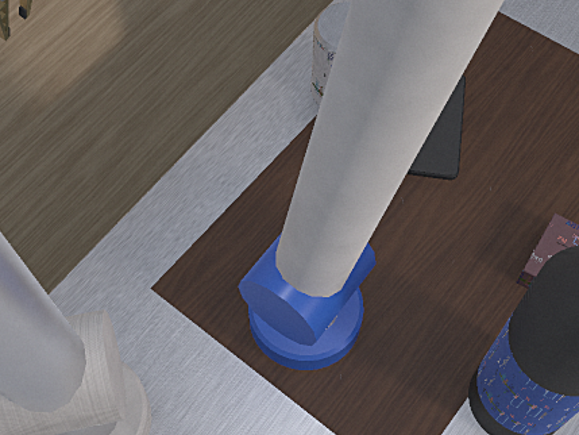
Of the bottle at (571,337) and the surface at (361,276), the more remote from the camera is the surface at (361,276).
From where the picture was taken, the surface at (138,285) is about 82.5 cm away.
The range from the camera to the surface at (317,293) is 66.9 cm.
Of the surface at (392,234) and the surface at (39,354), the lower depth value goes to the surface at (39,354).
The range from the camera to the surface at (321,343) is 75.9 cm.
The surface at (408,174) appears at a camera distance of 89.2 cm.
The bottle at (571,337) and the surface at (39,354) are 34.7 cm apart.
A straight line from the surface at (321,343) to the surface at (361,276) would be 8.8 cm long.
